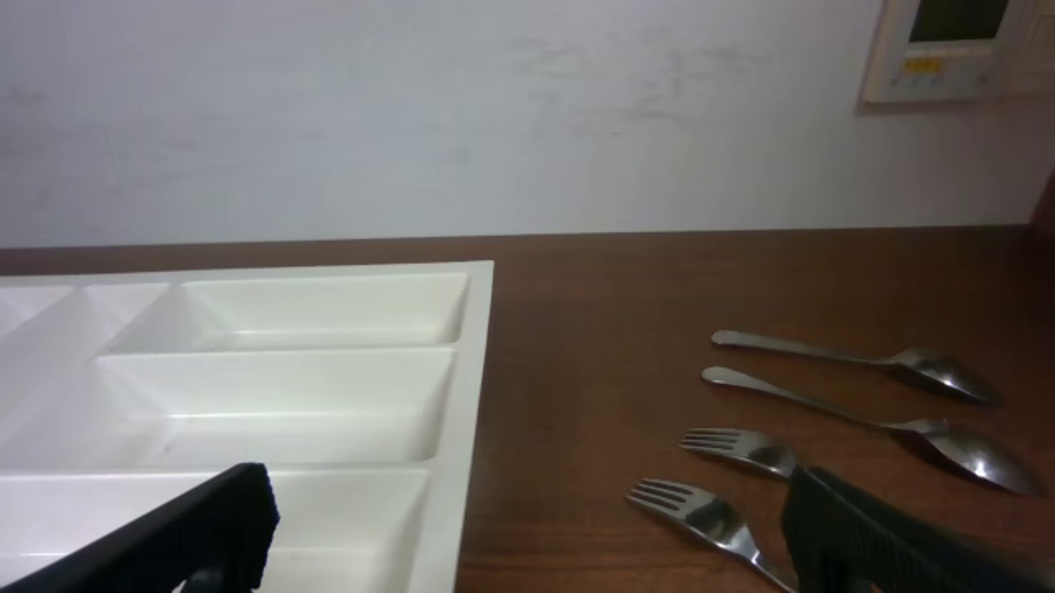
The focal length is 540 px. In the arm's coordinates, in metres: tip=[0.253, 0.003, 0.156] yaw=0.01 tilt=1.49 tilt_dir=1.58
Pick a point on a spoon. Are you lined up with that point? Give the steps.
Spoon: at (947, 443)
Going straight down, the gripper lands: below the image
Offset right in the image: about 0.244 m
Offset up in the image: about 0.164 m
Image right, in the arm's axes = (cos(yaw), sin(yaw)) = (cos(0.01), sin(0.01)) = (1.000, 0.010)
Image up, in the arm's axes = (-sin(yaw), cos(yaw)) = (-0.010, 1.000)
Move = offset right * image right + offset up * image up = 0.244 * (1.000, 0.010) + 0.164 * (-0.010, 1.000) = (0.242, 0.166) m
Target = tip + move = (0.253, 0.003) + (0.242, 0.166) = (0.495, 0.169) m
Length of the move = sqrt(0.242^2 + 0.166^2) = 0.293 m
Lined up (within 0.02 m)? 0.293 >= 0.02, so no
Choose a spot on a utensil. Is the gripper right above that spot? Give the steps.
Utensil: at (701, 513)
Going straight down, the gripper lands: below the image
Offset right in the image: about 0.087 m
Offset up in the image: about 0.119 m
Image right, in the arm's axes = (cos(yaw), sin(yaw)) = (cos(0.01), sin(0.01)) = (1.000, 0.010)
Image up, in the arm's axes = (-sin(yaw), cos(yaw)) = (-0.010, 1.000)
Move = offset right * image right + offset up * image up = 0.087 * (1.000, 0.010) + 0.119 * (-0.010, 1.000) = (0.086, 0.120) m
Target = tip + move = (0.253, 0.003) + (0.086, 0.120) = (0.339, 0.123) m
Length of the move = sqrt(0.086^2 + 0.120^2) = 0.148 m
Lined up (within 0.02 m)? 0.148 >= 0.02, so no
